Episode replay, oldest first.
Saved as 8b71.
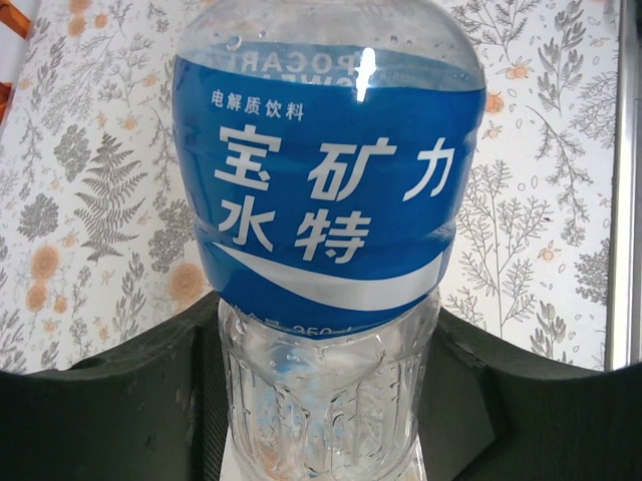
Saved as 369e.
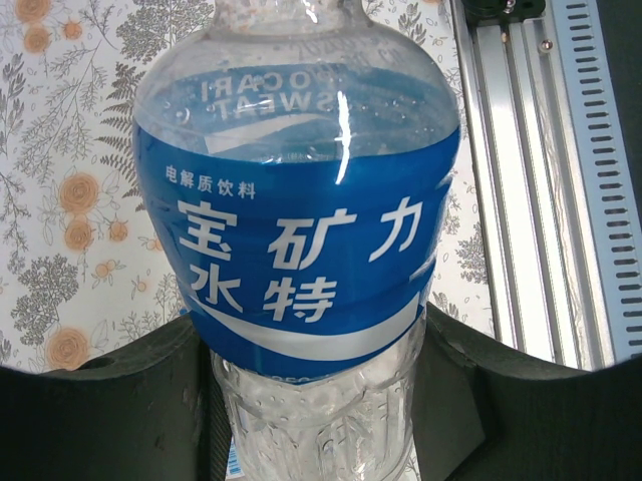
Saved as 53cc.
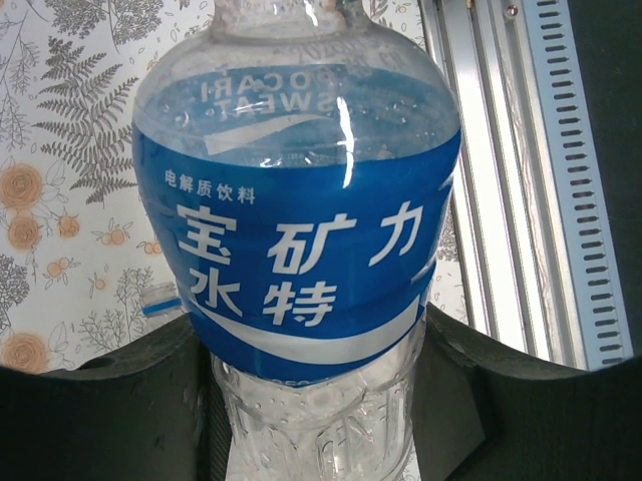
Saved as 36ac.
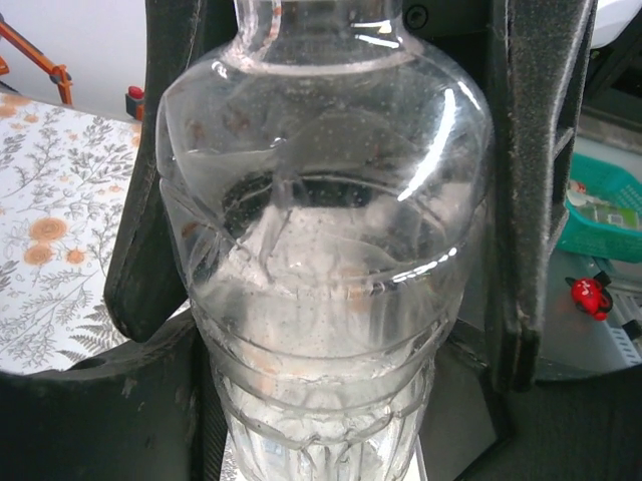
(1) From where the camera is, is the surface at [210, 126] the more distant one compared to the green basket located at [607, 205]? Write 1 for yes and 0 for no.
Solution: 0
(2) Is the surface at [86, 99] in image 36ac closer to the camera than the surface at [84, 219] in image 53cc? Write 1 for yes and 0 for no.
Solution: 0
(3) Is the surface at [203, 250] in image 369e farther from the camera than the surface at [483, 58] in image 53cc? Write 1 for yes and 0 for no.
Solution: 0
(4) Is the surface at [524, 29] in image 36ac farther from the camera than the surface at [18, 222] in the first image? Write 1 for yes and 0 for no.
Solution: 0
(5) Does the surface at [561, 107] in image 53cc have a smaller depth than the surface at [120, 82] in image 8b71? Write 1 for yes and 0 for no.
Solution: 1
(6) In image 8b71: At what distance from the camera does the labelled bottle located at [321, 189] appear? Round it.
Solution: 6 cm
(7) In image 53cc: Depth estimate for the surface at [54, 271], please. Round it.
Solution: 34 cm
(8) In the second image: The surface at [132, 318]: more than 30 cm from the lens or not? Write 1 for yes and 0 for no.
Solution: 1
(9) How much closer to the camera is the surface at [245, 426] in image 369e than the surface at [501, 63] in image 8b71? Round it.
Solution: 27 cm
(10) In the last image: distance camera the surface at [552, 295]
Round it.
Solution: 69 cm
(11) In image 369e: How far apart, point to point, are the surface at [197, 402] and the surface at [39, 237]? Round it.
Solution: 37 cm
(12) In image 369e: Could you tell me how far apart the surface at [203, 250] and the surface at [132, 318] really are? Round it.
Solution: 34 cm
